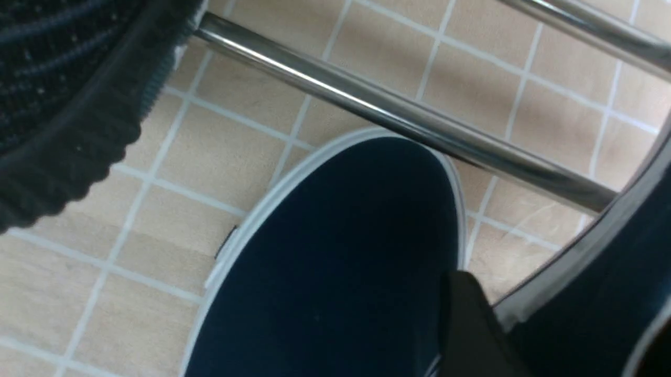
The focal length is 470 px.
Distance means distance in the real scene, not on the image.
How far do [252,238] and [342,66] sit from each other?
9.7 cm

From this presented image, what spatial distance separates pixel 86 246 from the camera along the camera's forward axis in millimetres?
202

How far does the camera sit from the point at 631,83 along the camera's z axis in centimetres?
25.8

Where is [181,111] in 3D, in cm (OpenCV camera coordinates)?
(-7.1, -3.7, 22.0)

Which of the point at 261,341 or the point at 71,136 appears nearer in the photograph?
the point at 71,136

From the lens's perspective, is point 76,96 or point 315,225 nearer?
point 76,96

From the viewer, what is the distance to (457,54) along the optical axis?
9.74 inches

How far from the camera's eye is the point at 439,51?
0.808 ft

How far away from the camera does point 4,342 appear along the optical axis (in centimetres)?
19.0

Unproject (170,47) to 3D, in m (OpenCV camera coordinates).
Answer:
(-0.046, -0.040, 0.132)

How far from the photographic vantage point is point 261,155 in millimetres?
222

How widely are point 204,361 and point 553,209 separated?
17.9 cm

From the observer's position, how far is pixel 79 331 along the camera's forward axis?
0.641 ft

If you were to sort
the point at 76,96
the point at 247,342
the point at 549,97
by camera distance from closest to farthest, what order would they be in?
the point at 76,96 < the point at 247,342 < the point at 549,97

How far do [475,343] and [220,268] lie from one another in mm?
145

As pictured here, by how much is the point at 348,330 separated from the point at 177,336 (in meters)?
0.072

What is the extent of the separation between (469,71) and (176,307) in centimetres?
18.2

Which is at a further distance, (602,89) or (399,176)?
(602,89)

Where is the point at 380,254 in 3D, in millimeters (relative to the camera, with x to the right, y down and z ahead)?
(19, 27, 204)

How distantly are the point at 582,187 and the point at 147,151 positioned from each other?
0.178m

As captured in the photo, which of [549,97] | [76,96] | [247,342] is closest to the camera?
[76,96]

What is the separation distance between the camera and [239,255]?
0.671 ft

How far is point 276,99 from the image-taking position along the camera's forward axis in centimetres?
22.8
